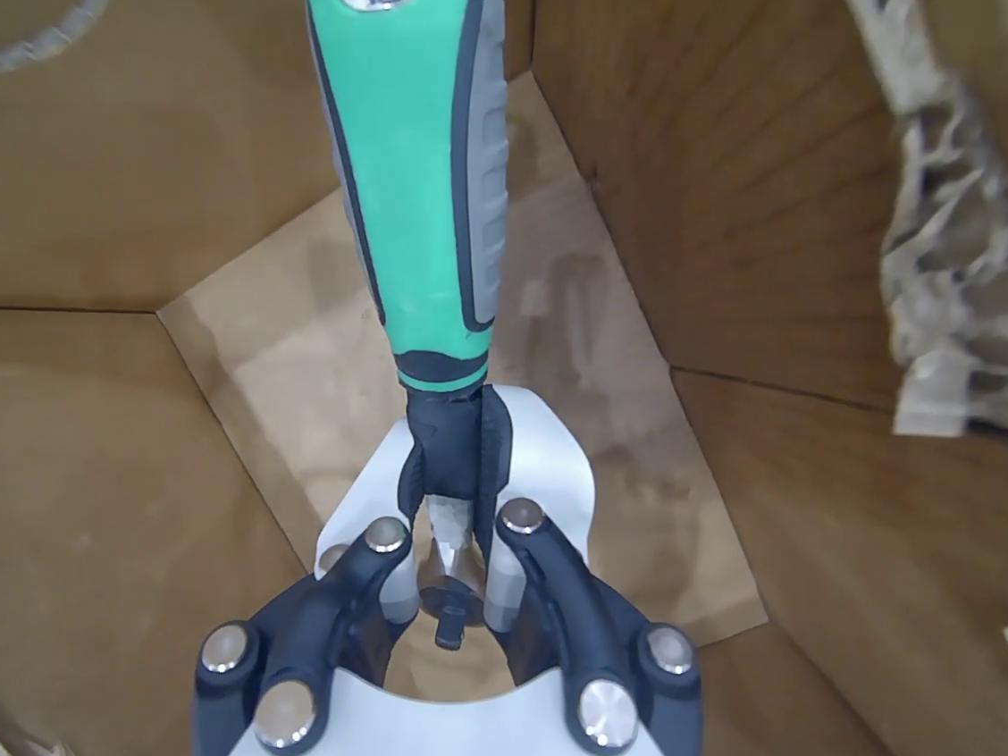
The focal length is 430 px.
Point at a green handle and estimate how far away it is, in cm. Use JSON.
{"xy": [407, 40], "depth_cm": 5.2}
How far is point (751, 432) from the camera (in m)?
0.14
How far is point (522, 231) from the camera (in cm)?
19.1
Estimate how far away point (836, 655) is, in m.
0.15
